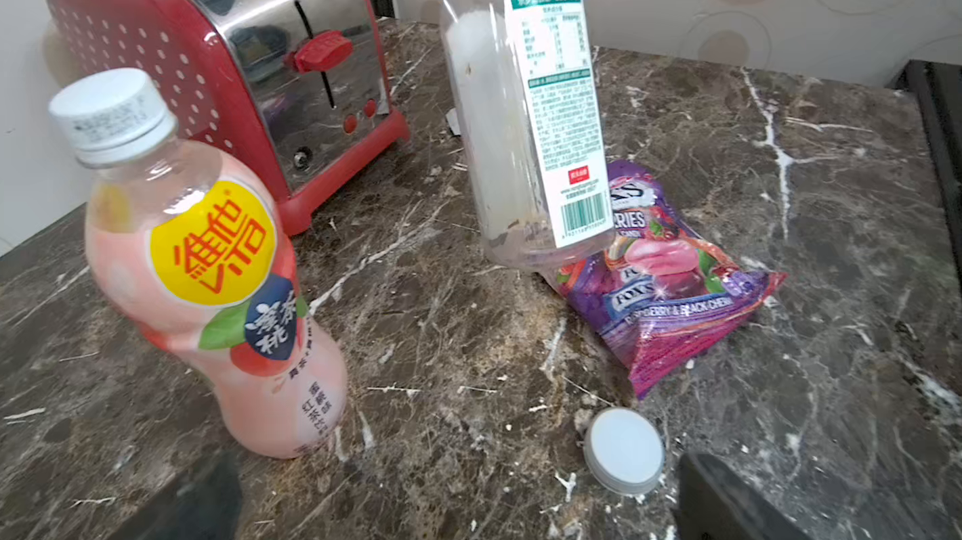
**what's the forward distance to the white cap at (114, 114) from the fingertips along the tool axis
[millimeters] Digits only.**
77

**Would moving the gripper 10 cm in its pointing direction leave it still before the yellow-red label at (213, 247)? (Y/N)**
N

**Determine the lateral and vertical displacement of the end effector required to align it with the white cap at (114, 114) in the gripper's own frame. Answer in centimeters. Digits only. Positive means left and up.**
10.6, 5.1

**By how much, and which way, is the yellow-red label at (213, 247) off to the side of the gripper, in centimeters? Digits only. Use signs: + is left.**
8.7

